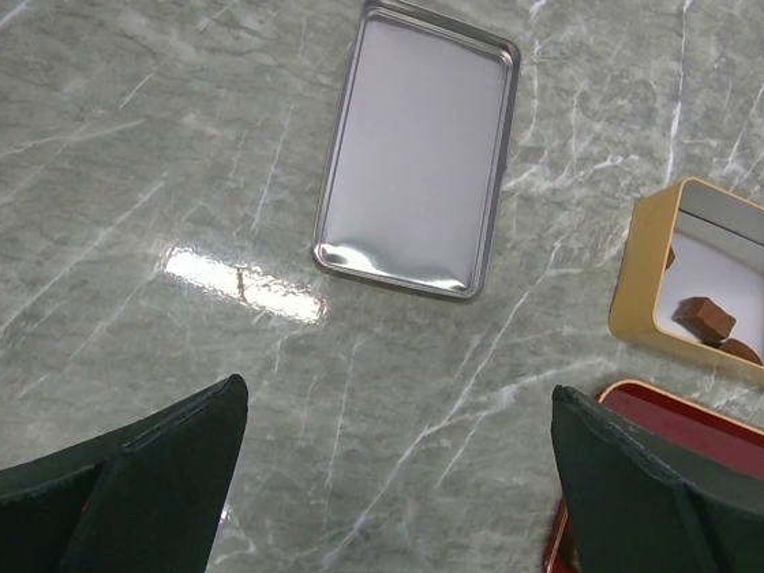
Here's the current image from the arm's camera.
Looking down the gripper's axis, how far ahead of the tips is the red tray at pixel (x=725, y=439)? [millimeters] The red tray at pixel (x=725, y=439) is 123 millimetres ahead.
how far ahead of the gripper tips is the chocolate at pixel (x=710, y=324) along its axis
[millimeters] Roughly 183 millimetres ahead of the tips.
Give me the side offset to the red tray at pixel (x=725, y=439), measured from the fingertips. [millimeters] For the red tray at pixel (x=725, y=439): 248 millimetres right.
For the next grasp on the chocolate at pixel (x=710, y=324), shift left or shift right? Pretty sure it's right.
